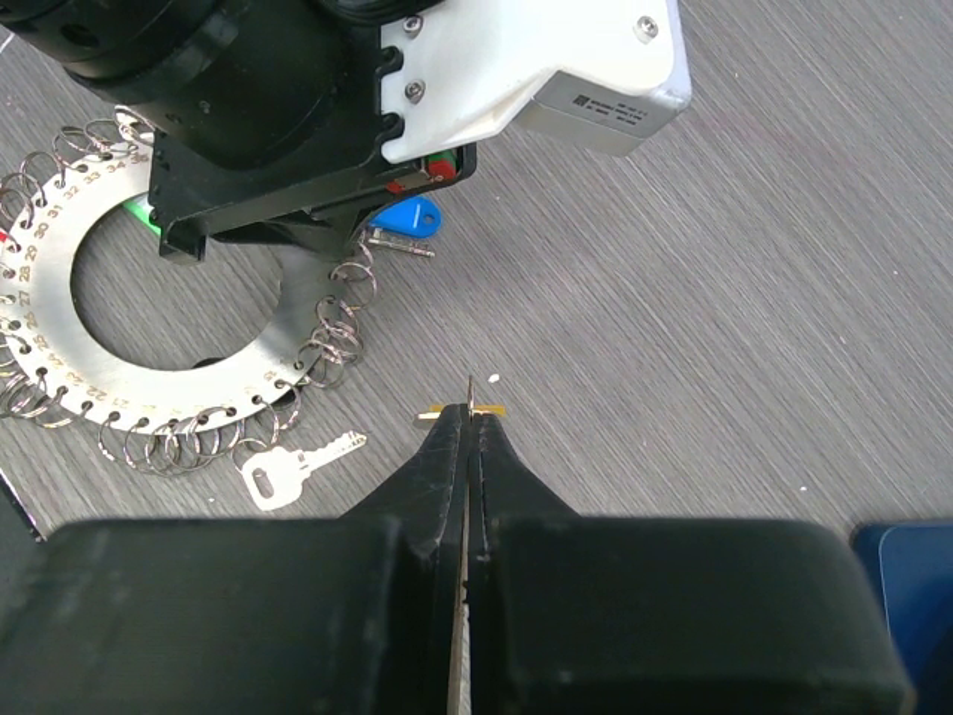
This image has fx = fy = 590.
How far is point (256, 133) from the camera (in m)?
0.14
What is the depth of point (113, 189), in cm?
26.2
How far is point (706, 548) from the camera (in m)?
0.03
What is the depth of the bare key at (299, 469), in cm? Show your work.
True size ≈ 4.9 cm
Edges: (248, 488), (359, 447)
Size in the image = √((359 - 248)² + (488 - 447)²) = 118 px
Distance = focal length × true size / size in the image = 590 × 4.9 / 118 = 24.5 cm
